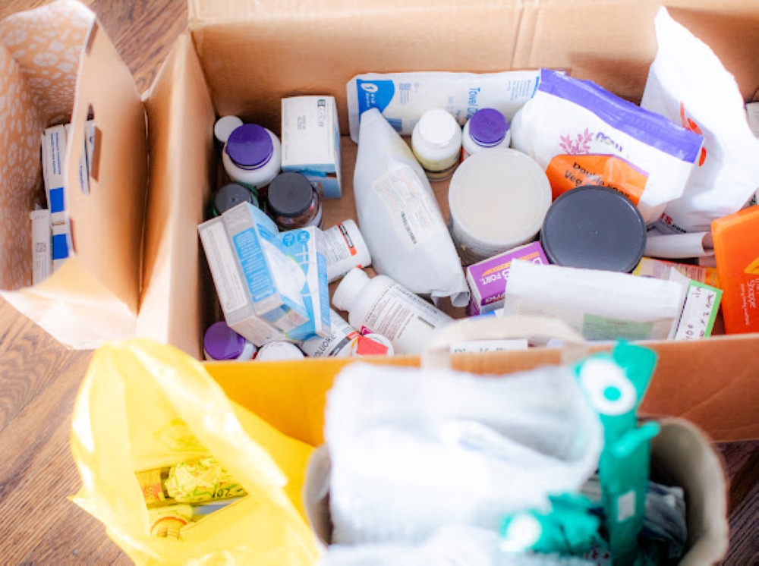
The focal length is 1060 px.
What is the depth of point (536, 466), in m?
0.788
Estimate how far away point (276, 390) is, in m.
0.944
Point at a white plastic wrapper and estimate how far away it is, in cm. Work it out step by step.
Position in the image: (451, 448)
Endpoints: (333, 466), (599, 427)
Size in the image = sqrt((599 - 333)**2 + (466 - 427)**2) = 269 px
True size ~ 20.5 cm
Depth = focal length * true size / size in the image = 1060 * 20.5 / 269 = 80.8 cm
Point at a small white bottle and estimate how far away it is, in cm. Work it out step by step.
Position in the image: (388, 311)
Endpoints: (338, 285), (434, 331)
Size in the image = sqrt((434 - 338)**2 + (331 - 285)**2) = 106 px
True size ~ 10.9 cm
Depth = focal length * true size / size in the image = 1060 * 10.9 / 106 = 109.0 cm
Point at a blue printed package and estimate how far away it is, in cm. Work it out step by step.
Position in the image: (436, 94)
Endpoints: (348, 102), (536, 88)
Size in the image = sqrt((536 - 348)**2 + (102 - 88)**2) = 189 px
True size ~ 20.4 cm
Depth = focal length * true size / size in the image = 1060 * 20.4 / 189 = 114.4 cm
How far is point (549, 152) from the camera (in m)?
1.117
